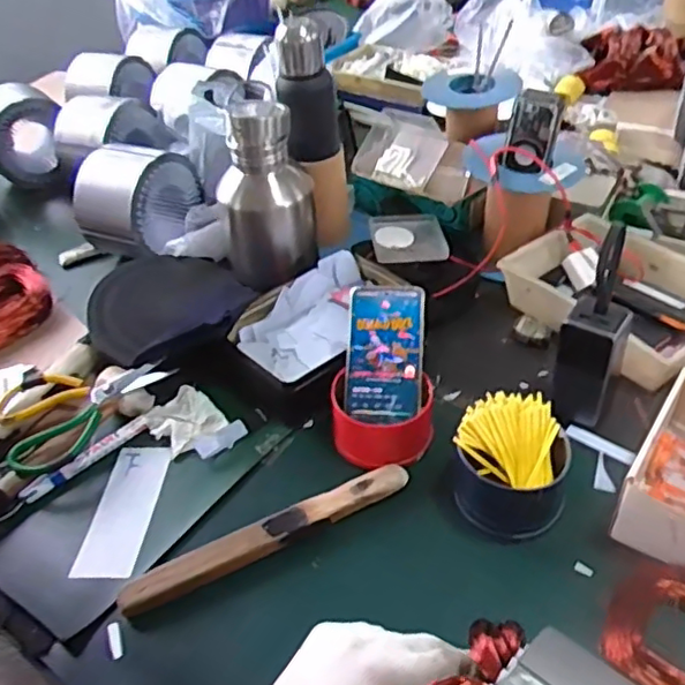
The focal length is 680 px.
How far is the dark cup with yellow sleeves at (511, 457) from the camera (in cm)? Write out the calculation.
Edge pixels: (511, 392), (511, 541)
Actual size across the view ≈ 13.7 cm
Size in pixels = 541 - 392 = 149 px
Depth = focal length * actual size / size in pixels = 680 * 13.7 / 149 = 62.5 cm
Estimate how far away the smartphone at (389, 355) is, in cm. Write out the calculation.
Edge pixels: (387, 287), (381, 422)
Actual size across the view ≈ 14.0 cm
Size in pixels = sqrt((387 - 381)^2 + (422 - 287)^2) = 135 px
Depth = focal length * actual size / size in pixels = 680 * 14.0 / 135 = 70.5 cm
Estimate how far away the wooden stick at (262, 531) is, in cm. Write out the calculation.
Edge pixels: (117, 605), (407, 470)
Actual size across the view ≈ 29.3 cm
Size in pixels = sqrt((407 - 117)^2 + (605 - 470)^2) = 320 px
Depth = focal length * actual size / size in pixels = 680 * 29.3 / 320 = 62.3 cm
